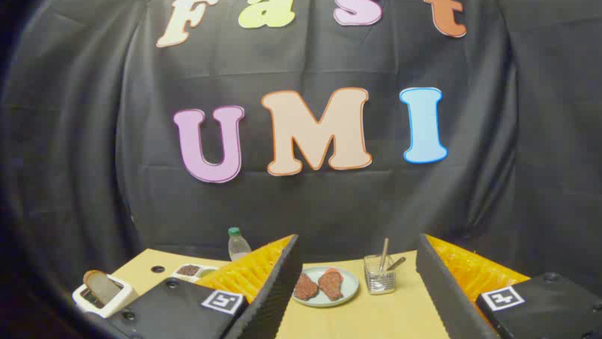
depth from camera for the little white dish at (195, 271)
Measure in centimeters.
roughly 69.2 centimeters
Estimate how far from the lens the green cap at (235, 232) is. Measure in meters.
roughly 0.607 meters
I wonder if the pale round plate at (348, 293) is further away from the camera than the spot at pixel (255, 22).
no
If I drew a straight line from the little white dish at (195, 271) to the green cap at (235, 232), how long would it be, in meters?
roughly 0.288 meters
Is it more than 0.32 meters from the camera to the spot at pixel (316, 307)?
yes
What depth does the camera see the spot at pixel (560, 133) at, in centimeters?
roughly 45.8 centimeters
